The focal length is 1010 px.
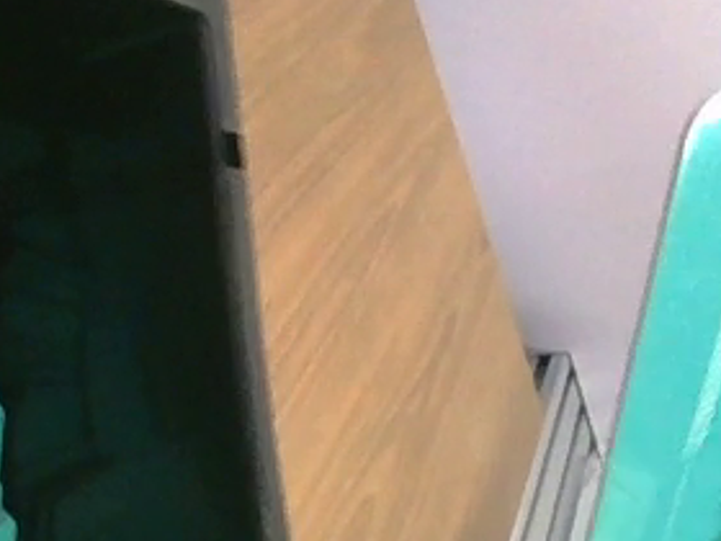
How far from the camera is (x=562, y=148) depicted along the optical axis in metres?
0.59

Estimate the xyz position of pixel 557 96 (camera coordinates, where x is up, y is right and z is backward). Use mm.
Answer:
(96, 108, -579)

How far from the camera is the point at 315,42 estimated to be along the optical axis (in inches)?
16.23

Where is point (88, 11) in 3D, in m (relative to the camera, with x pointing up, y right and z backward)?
(0.046, -0.049, -0.178)

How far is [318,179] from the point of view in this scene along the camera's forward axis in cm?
39.8

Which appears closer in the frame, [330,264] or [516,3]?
[330,264]

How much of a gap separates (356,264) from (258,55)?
0.10m

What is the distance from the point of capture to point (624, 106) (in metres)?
0.57

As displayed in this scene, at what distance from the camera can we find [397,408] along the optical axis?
436mm

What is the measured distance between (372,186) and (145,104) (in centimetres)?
25.3

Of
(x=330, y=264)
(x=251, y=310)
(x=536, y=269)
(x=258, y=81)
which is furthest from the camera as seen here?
(x=536, y=269)

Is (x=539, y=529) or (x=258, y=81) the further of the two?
(x=539, y=529)

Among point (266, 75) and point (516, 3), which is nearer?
point (266, 75)

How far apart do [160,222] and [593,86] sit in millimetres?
421

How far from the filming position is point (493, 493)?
1.734ft

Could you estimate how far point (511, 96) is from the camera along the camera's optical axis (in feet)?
1.92

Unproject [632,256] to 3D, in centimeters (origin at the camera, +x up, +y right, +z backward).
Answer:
(0.8, 15.9, -61.9)

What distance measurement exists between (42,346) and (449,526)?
0.986 feet

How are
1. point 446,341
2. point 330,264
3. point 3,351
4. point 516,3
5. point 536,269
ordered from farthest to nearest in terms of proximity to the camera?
1. point 536,269
2. point 516,3
3. point 446,341
4. point 330,264
5. point 3,351

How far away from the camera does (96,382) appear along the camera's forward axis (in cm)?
20.1

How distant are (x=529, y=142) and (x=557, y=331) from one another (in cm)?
13.2

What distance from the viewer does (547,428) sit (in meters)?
0.63

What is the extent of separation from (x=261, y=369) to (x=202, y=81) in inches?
2.18
